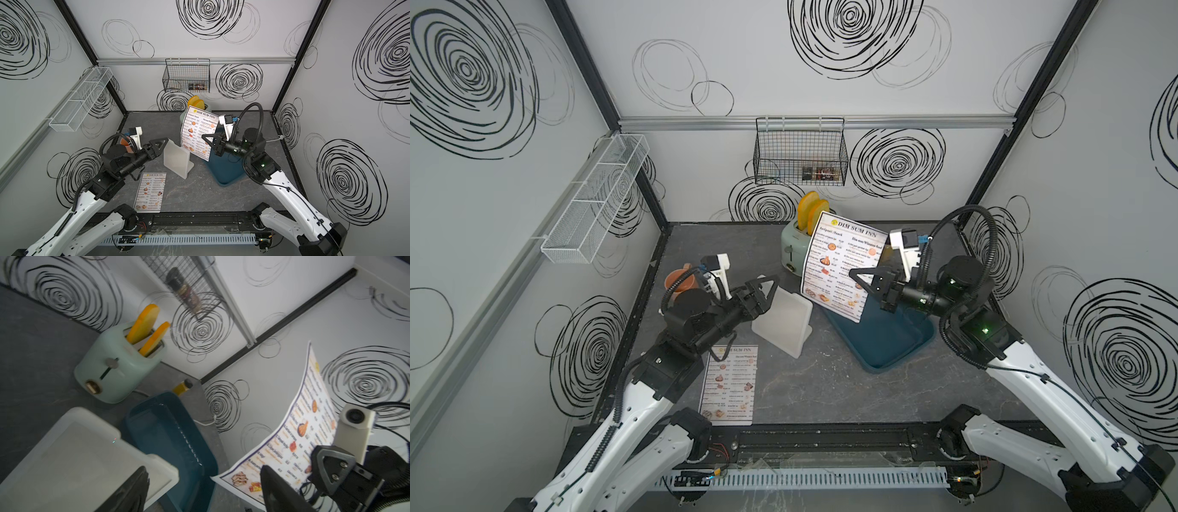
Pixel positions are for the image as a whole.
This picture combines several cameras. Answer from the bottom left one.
(1) Distance between end-effector fingertips and the mint toaster located at x=115, y=371? Measure in millimetres. No need to be exact.
Solution: ~308 millimetres.
(2) Distance between end-effector fingertips and the translucent white menu holder located at x=73, y=455? Measure in millimetres. No need to be exact.
Solution: ~170 millimetres.
